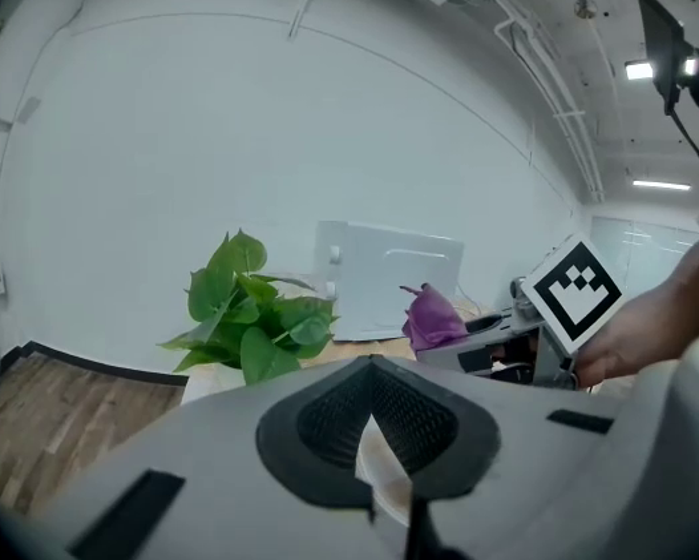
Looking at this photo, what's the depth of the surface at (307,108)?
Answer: The surface at (307,108) lies at roughly 31.6 in from the camera.
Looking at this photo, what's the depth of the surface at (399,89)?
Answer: The surface at (399,89) lies at roughly 35.8 in from the camera.
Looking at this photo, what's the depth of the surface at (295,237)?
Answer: The surface at (295,237) lies at roughly 38.8 in from the camera.
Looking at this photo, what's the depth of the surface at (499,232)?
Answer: The surface at (499,232) lies at roughly 61.5 in from the camera.
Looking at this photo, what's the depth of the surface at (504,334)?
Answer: The surface at (504,334) lies at roughly 5.5 in from the camera.
